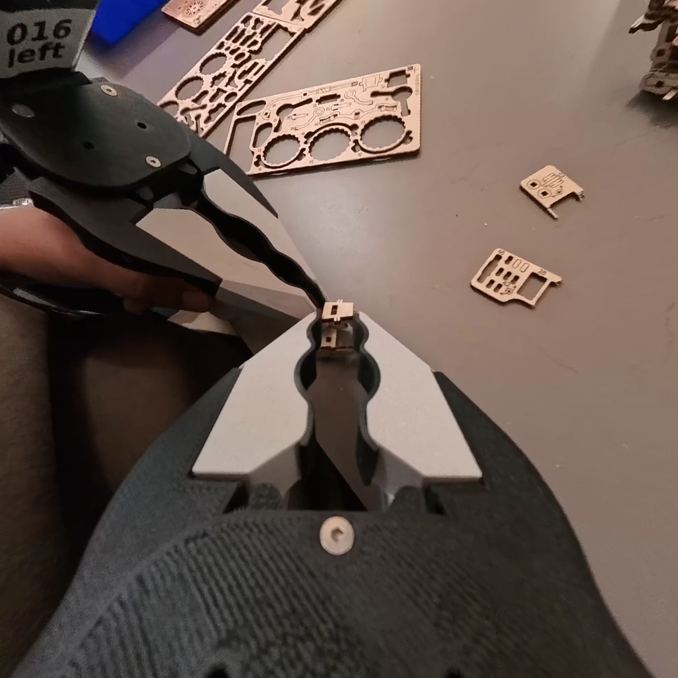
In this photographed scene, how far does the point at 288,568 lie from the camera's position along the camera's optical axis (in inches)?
1.81

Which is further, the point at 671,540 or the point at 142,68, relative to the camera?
the point at 142,68

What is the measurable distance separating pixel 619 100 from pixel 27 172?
322 millimetres

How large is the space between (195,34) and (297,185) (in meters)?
0.283

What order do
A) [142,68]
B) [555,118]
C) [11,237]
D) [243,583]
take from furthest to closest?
[142,68] → [555,118] → [11,237] → [243,583]

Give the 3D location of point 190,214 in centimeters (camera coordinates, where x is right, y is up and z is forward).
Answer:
(-7.1, 6.0, 13.7)

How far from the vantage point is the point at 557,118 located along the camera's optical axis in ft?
0.613

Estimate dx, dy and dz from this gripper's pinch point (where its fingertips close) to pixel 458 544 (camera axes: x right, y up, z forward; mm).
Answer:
(20, -50, -104)

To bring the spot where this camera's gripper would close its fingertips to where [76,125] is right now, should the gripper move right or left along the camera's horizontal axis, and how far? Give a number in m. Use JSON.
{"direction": "left", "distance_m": 0.110}

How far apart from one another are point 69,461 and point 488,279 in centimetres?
23.0

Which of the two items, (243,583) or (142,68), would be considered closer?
(243,583)

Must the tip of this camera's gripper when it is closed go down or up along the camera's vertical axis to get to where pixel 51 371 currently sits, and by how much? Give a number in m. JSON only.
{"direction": "down", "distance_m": 0.032}

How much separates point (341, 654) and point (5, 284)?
8.95 inches

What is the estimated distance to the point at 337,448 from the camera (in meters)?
0.159

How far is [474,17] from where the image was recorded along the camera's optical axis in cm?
23.1

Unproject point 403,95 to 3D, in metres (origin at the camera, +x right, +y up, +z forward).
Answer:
(0.051, 0.194, 0.226)

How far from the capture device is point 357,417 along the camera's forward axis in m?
0.161

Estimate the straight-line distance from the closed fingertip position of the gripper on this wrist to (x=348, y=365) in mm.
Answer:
36

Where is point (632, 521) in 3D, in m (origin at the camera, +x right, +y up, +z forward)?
(0.125, -0.078, 0.121)

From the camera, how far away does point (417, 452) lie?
0.068 m

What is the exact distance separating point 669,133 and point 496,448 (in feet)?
0.771

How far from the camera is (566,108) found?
0.615 ft

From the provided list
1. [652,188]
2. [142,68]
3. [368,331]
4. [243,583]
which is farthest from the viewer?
[142,68]

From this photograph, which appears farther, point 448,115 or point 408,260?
point 448,115

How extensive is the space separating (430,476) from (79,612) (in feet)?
0.213

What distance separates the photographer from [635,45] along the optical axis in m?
0.189

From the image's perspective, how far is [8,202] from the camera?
0.217m
